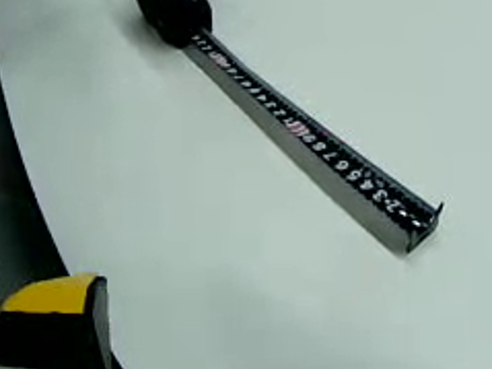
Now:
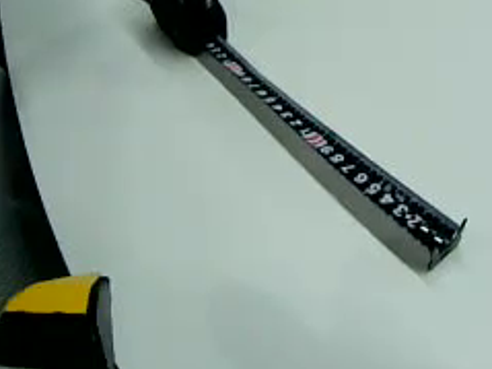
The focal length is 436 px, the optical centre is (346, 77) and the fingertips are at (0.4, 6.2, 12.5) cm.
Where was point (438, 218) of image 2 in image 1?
[416, 202]
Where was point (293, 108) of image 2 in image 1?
[276, 98]
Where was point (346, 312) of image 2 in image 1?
[330, 294]
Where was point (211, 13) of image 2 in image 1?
[196, 6]
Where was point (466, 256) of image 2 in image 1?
[444, 239]
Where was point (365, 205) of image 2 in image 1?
[346, 191]
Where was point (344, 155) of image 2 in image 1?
[326, 143]
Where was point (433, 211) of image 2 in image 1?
[411, 196]
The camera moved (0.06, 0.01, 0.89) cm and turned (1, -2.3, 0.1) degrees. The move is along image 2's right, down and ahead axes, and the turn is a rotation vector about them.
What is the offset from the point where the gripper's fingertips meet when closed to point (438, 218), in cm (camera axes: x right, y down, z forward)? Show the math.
Match in image 1: (416, 202)
Lens distortion: small
Without the rotation = (416, 202) rotated by (-1, 2.3, -0.1) degrees = (435, 211)
Shift in y = 211 - 218 = -7 px, too small to triangulate
Estimated depth ~ 20.4 cm
Right of the camera ~ 4.5 cm
Down from the camera ~ 6.9 cm
Offset = (right, down, depth) - fingertips = (4.5, 6.9, 20.4) - (0.4, 6.2, 12.5) = (4.1, 0.7, 7.9) cm
Would the fingertips close on that exact spot? no
